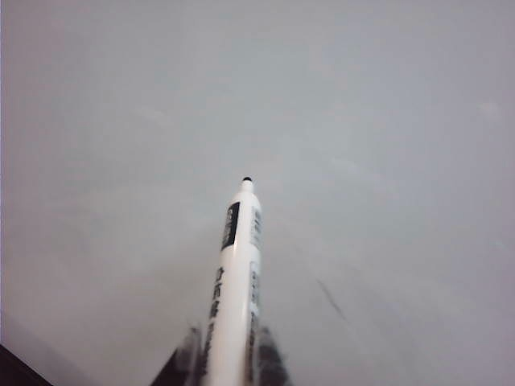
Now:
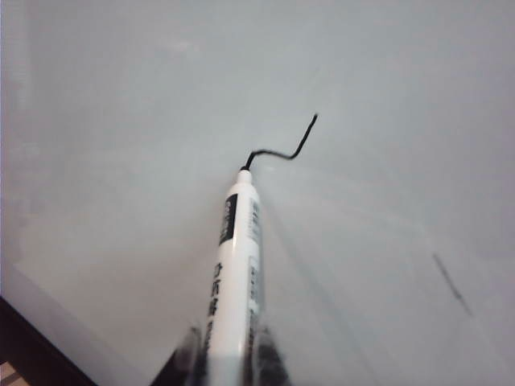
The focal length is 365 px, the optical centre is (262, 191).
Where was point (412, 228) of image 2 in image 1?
[296, 263]
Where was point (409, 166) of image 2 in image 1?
[290, 226]
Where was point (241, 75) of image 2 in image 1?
[193, 170]
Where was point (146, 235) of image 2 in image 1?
[126, 277]
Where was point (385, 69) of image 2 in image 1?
[273, 172]
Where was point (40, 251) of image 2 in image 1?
[32, 295]
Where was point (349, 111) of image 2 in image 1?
[257, 194]
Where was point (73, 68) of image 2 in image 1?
[72, 156]
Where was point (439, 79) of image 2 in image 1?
[300, 180]
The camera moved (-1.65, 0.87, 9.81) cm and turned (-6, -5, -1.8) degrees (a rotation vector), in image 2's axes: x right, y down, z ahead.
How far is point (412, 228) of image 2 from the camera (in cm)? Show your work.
Same point in image 1: (296, 263)
Lens distortion: small
With the camera's turn undone = (296, 263) rotated by (6, 5, 1.8) degrees = (326, 226)
Shift in x = 326 - 412 = -86 px
Pixels from centre = 326 - 262 = 64 px
Depth = (focal length * move right - pixels from centre * move ahead) / shift = (365 * (-1.65) - 64 * 9.81) / (-86) = (-602.25 - 627.84) / (-86) = -1230.09 / (-86) = 14.3 cm
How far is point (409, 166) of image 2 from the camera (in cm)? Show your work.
Same point in image 1: (290, 226)
Lens distortion: small
With the camera's turn undone = (290, 226) rotated by (6, 5, 1.8) degrees = (322, 189)
Shift in x = 322 - 409 = -87 px
Pixels from centre = 322 - 262 = 60 px
Depth = (focal length * move right - pixels from centre * move ahead) / shift = (365 * (-1.65) - 60 * 9.81) / (-87) = (-602.25 - 588.6) / (-87) = -1190.85 / (-87) = 13.7 cm
